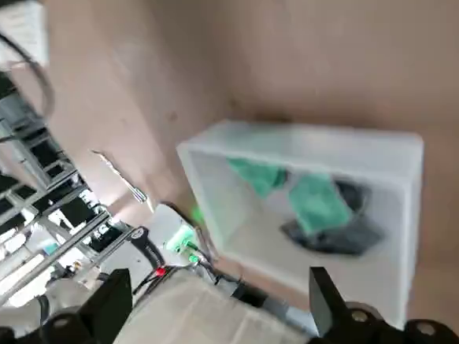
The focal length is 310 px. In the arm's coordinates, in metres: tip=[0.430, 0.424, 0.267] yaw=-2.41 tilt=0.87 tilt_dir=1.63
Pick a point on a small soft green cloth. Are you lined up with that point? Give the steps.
Small soft green cloth: at (320, 208)
Going straight down, the gripper lands at: (384, 70)
Error right in the image ~ -0.015 m
Error up in the image ~ -0.192 m
Image right, in the arm's axes = (cos(yaw), sin(yaw)) = (cos(-2.41), sin(-2.41)) = (-0.744, -0.668)
Image up, in the arm's axes = (-sin(yaw), cos(yaw)) = (0.668, -0.744)
Move = error right * image right + error up * image up = -0.015 * (-0.744, -0.668) + (-0.192) * (0.668, -0.744) = (-0.117, 0.153) m
Target = tip + move = (0.430, 0.424) + (-0.117, 0.153) = (0.313, 0.577) m
Distance to move = sqrt((-0.117)**2 + 0.153**2) = 0.193 m
Lined up (within 0.02 m)? 0.193 >= 0.02, so no
